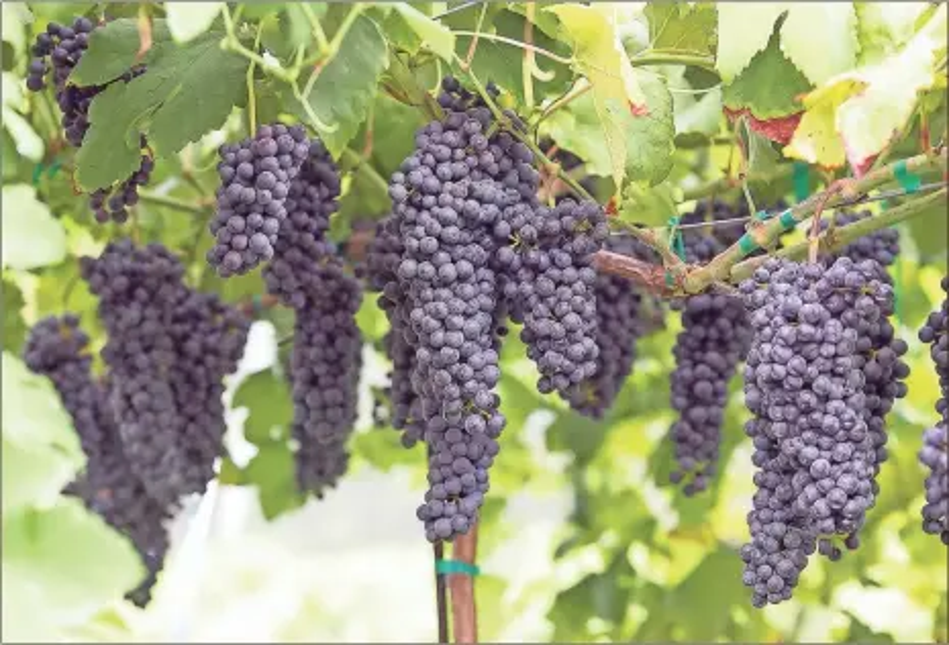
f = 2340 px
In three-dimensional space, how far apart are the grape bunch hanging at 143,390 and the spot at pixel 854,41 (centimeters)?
Taking depth into account, the grape bunch hanging at 143,390 and the spot at pixel 854,41 are 58.3 centimeters apart.
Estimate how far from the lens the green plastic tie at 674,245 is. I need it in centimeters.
The distance between the lens and the green plastic tie at 674,245 is 141.0 centimeters.
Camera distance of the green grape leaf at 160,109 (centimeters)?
Along the camera's viewing axis, the green grape leaf at 160,109 is 122.3 centimeters out.
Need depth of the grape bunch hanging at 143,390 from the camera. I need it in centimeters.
The estimated depth of the grape bunch hanging at 143,390 from the camera is 150.7 centimeters.
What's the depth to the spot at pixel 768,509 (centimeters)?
The spot at pixel 768,509 is at a depth of 113.3 centimeters.
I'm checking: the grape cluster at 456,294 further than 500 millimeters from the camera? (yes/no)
yes
